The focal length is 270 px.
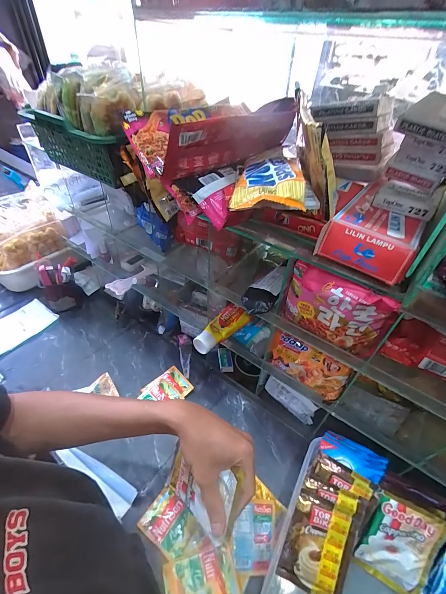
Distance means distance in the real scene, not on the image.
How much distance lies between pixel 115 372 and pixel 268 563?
432 mm

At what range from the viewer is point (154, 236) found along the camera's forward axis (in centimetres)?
54.4

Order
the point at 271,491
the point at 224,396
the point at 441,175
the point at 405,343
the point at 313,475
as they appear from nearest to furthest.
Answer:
the point at 441,175, the point at 405,343, the point at 313,475, the point at 271,491, the point at 224,396

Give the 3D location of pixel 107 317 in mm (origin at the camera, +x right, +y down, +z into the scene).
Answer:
(-309, 54, 730)

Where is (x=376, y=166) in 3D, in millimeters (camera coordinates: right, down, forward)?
(210, -178, 372)

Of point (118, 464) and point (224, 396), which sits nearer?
point (118, 464)

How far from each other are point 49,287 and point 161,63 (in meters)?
0.545

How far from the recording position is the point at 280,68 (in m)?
0.736

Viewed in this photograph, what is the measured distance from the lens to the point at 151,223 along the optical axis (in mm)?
538

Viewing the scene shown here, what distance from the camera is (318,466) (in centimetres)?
42.6

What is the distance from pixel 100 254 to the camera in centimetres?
66.9

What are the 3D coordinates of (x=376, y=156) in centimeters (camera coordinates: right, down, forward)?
(20.6, -18.8, 36.5)

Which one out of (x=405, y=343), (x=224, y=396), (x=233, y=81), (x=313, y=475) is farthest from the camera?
(x=233, y=81)

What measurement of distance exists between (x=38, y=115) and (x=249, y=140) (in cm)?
33.7

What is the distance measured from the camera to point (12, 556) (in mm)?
202

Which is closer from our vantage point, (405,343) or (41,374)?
(405,343)

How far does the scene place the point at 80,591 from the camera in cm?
23.8

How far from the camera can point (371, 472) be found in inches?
15.71

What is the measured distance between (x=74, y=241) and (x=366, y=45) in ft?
2.359

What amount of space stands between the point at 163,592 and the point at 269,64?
105.7 centimetres

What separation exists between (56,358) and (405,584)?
2.396ft

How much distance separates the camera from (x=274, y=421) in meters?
0.551

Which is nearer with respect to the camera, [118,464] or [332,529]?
[332,529]
